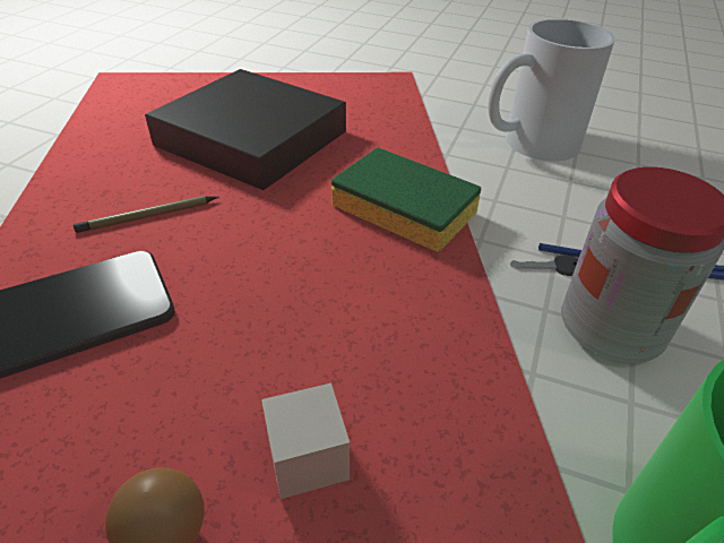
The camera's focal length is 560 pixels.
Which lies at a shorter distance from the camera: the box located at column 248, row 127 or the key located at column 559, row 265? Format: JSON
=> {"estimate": "key"}
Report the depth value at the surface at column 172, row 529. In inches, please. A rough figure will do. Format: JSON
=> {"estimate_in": 9}
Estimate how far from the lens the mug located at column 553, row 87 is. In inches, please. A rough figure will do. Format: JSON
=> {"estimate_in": 19}
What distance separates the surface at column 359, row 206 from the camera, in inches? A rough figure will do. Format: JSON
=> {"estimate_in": 17}
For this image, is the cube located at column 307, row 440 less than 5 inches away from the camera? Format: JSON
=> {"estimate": false}
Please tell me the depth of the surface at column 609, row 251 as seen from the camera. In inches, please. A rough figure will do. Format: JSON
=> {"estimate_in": 12}
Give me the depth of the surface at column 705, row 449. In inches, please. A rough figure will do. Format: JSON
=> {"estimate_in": 7}
